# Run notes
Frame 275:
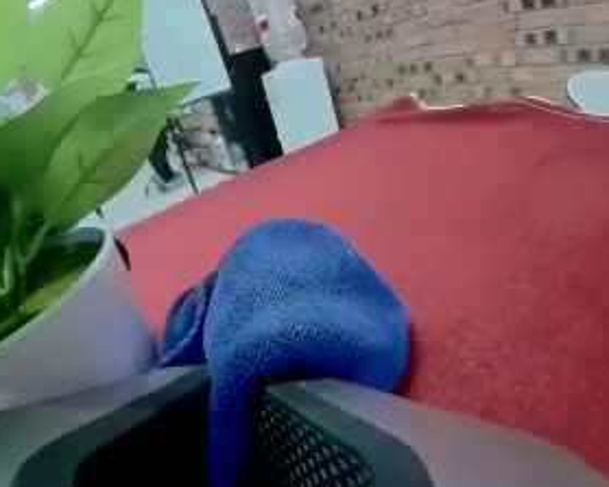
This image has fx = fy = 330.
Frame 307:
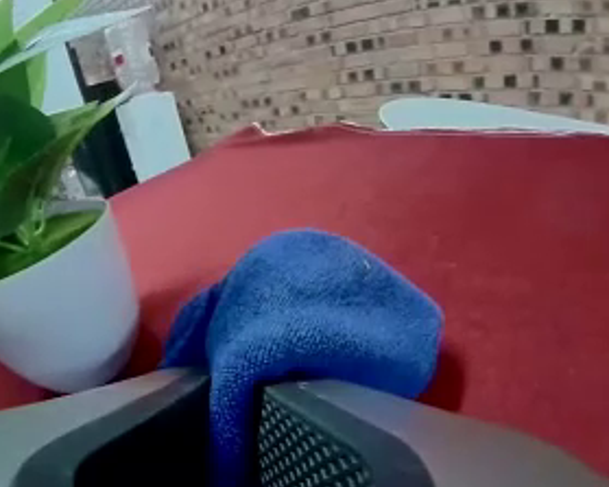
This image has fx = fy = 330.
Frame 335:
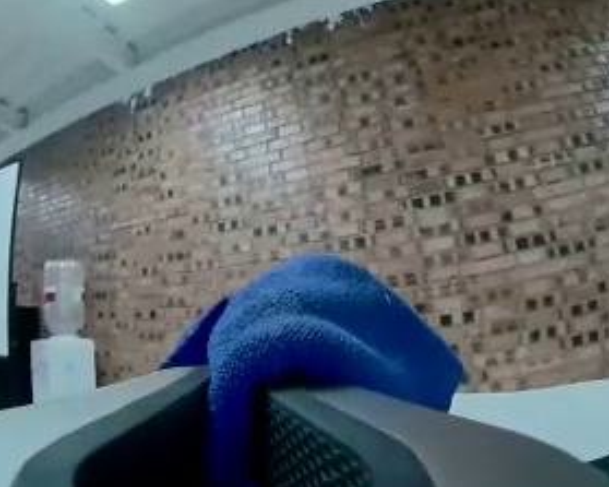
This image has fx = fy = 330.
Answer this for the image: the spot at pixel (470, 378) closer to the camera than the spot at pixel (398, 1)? yes
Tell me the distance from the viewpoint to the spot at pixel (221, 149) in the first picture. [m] 3.12 m
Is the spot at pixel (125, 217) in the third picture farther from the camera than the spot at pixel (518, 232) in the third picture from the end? yes
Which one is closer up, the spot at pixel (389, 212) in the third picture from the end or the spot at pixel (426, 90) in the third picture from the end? the spot at pixel (389, 212) in the third picture from the end
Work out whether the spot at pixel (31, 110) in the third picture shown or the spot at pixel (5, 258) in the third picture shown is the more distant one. the spot at pixel (31, 110) in the third picture shown
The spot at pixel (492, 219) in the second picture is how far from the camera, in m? 0.25 m
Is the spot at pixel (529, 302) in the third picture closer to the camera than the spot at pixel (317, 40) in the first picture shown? yes
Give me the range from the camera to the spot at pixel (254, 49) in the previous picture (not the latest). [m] 1.60 m
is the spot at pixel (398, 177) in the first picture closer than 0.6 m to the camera yes
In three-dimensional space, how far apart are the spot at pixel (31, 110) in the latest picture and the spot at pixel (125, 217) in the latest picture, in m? 2.41 m
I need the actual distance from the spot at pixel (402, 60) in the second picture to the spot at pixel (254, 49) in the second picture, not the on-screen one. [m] 0.80 m
